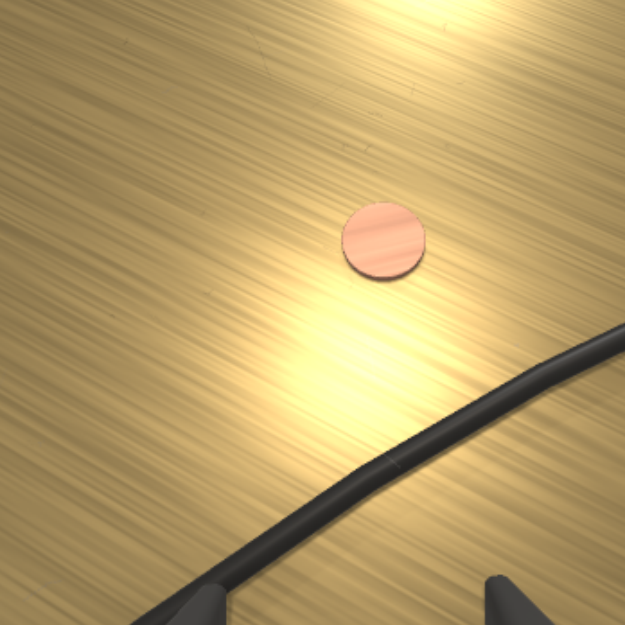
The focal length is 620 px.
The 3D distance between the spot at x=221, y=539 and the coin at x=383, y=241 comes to 7.1cm.
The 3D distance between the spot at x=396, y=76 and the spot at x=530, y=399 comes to 9.0cm.
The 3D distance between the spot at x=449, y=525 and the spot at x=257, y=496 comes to 3.9cm.
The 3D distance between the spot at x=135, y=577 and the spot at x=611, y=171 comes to 13.8cm.
